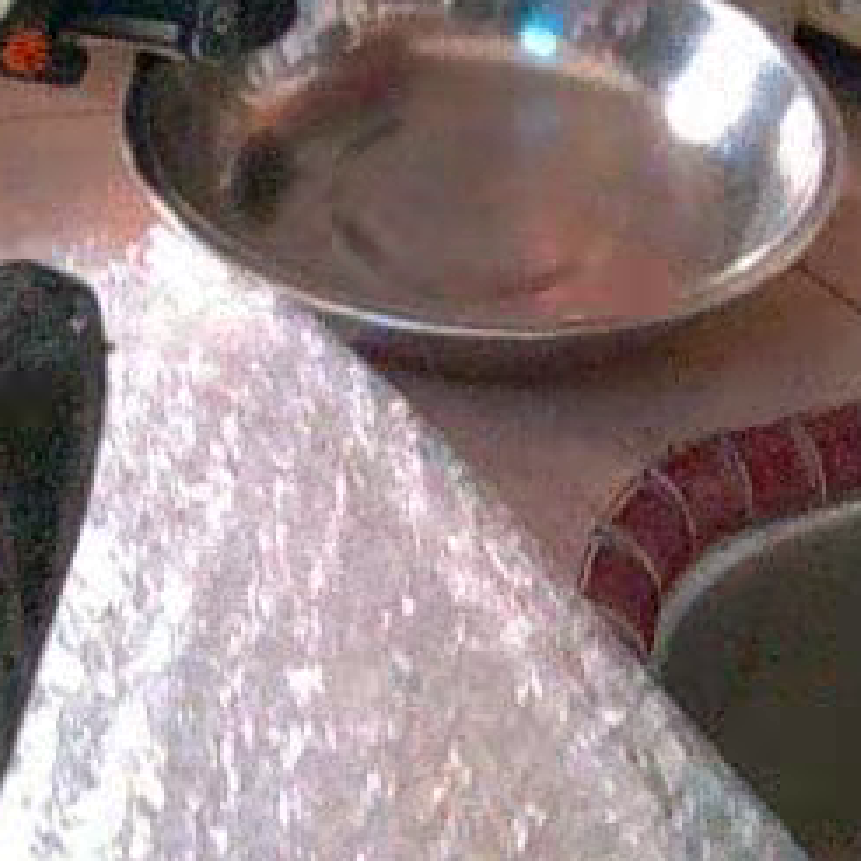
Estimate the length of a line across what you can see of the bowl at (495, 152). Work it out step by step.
Physical size ≈ 15.7 cm
Endpoints: (131, 152), (841, 152)
Size in the image = 841 − 131 = 710 px
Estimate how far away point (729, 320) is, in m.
0.334
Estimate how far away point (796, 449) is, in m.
0.297
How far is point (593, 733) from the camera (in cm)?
18.9
